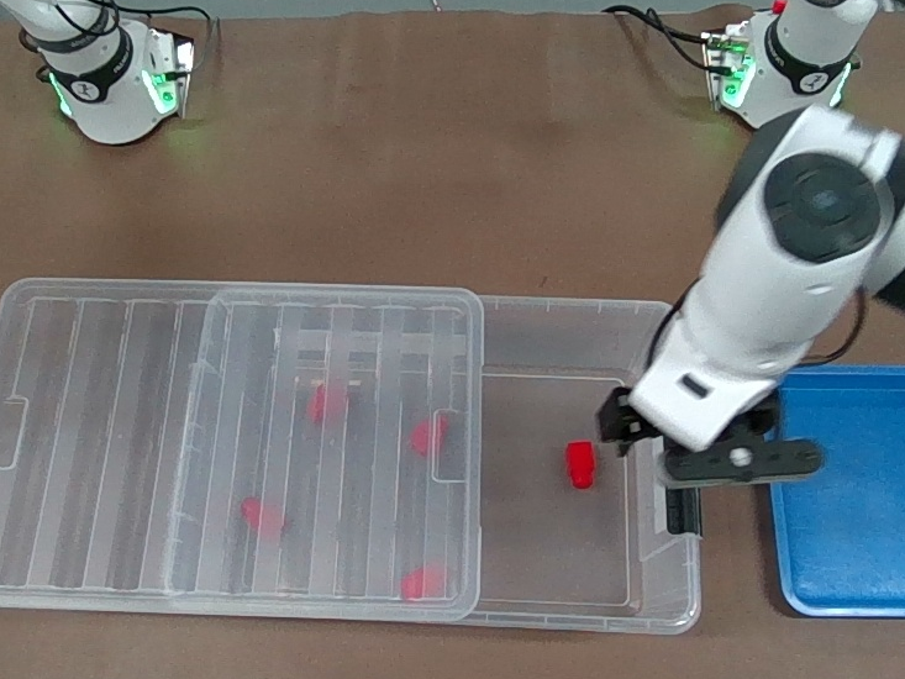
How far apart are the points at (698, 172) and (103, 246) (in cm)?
94.3
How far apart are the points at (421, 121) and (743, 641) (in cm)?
91.2
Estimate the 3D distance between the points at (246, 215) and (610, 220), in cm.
57.2
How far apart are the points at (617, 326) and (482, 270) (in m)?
0.220
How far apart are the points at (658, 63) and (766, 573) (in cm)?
84.5
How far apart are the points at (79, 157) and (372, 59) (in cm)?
50.6
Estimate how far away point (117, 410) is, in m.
0.936
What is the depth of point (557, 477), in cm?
109.9
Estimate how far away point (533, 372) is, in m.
1.153
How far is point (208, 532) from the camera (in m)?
0.889
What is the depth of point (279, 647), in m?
1.032
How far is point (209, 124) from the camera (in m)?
1.321
